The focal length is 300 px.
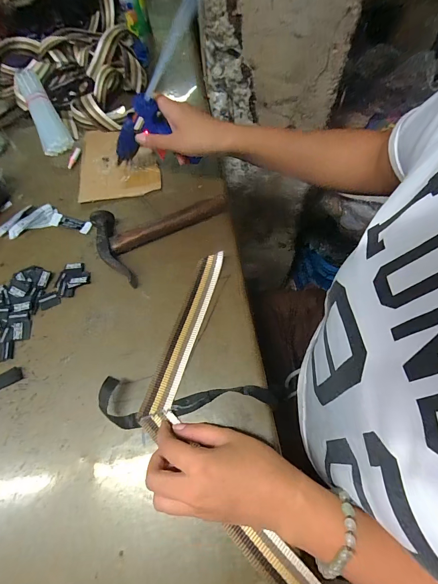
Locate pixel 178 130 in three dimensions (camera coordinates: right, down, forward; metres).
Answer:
(-0.052, -0.204, 0.382)

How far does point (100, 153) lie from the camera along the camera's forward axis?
20.10 inches

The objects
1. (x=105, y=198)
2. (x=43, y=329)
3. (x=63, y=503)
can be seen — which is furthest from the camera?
(x=105, y=198)

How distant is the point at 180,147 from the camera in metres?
0.388

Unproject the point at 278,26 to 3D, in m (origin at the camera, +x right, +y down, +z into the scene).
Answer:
(0.079, -0.355, 0.403)

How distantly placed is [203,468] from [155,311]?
0.195 m

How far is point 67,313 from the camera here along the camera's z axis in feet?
1.256

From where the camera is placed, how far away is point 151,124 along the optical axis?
39.8cm

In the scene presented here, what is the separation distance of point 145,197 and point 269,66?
10.45 inches

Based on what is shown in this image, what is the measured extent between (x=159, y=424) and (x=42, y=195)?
1.320ft

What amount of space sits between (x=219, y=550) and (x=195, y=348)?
0.186m

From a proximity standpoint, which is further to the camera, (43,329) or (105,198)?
(105,198)

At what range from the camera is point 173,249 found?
0.419m

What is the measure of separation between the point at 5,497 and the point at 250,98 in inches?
23.70

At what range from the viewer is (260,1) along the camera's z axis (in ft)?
1.246

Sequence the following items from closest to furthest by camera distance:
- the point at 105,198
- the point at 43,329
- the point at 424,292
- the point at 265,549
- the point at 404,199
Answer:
the point at 424,292 < the point at 404,199 < the point at 265,549 < the point at 43,329 < the point at 105,198

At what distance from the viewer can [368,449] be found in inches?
8.09

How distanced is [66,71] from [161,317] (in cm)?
55.9

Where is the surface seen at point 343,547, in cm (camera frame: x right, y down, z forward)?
(9.1, 18.7, 22.1)

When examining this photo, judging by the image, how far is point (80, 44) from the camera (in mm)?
601

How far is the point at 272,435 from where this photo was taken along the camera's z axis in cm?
30.4

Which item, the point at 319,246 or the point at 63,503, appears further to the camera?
the point at 319,246
